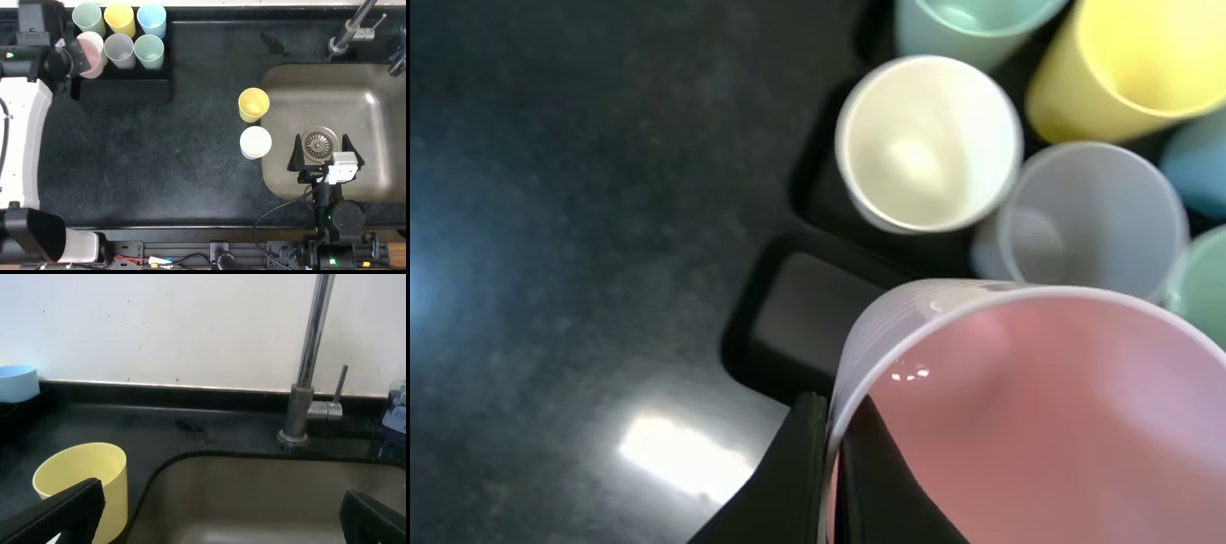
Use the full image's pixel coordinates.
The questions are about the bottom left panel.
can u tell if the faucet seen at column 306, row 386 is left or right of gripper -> right
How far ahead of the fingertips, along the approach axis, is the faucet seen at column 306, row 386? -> 299 mm
